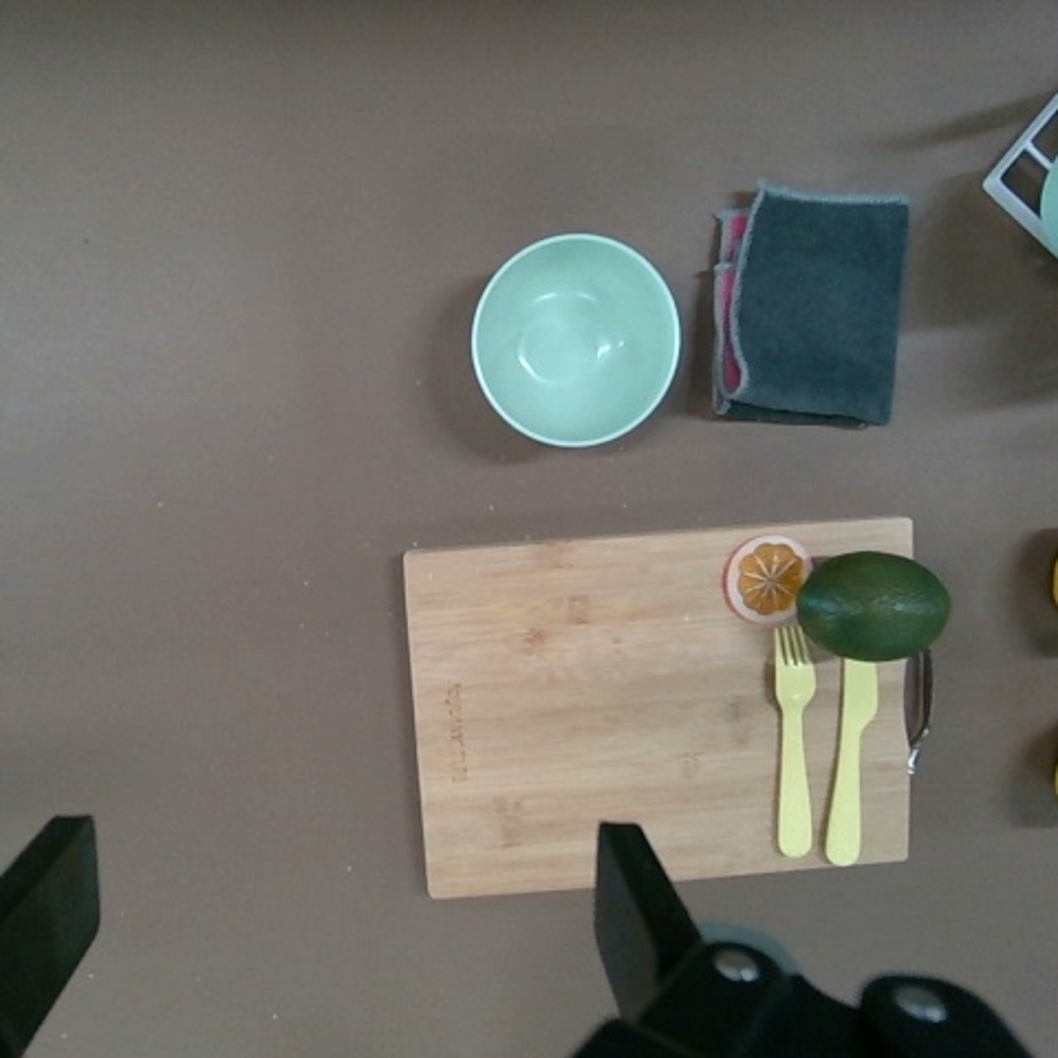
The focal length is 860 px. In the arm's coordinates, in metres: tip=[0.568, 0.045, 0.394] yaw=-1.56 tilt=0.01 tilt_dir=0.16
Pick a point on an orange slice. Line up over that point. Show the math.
Orange slice: pixel (765, 574)
Where the gripper would land: (389, 560)
Error right in the image ≈ 0.240 m
Error up in the image ≈ -0.011 m
Image right, in the arm's axes = (cos(yaw), sin(yaw)) = (cos(-1.56), sin(-1.56)) = (0.011, -1.000)
Image up, in the arm's axes = (-sin(yaw), cos(yaw)) = (1.000, 0.011)
Move = error right × image right + error up × image up = 0.240 × (0.011, -1.000) + (-0.011) × (1.000, 0.011) = (-0.008, -0.240) m
New position = tip + move = (0.568, 0.045) + (-0.008, -0.240) = (0.560, -0.195) m
Distance to move = √((-0.008)² + (-0.240)²) = 0.240 m
Lined up already (within 0.02 m)? 0.240 ≥ 0.02, so no
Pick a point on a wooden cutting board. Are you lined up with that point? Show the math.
Wooden cutting board: pixel (589, 677)
Where the gripper would land: (389, 560)
Error right in the image ≈ 0.129 m
Error up in the image ≈ -0.077 m
Image right, in the arm's axes = (cos(yaw), sin(yaw)) = (cos(-1.56), sin(-1.56)) = (0.011, -1.000)
Image up, in the arm's axes = (-sin(yaw), cos(yaw)) = (1.000, 0.011)
Move = error right × image right + error up × image up = 0.129 × (0.011, -1.000) + (-0.077) × (1.000, 0.011) = (-0.076, -0.130) m
New position = tip + move = (0.568, 0.045) + (-0.076, -0.130) = (0.492, -0.085) m
Distance to move = √((-0.076)² + (-0.130)²) = 0.151 m
Lined up (within 0.02 m)? 0.151 ≥ 0.02, so no
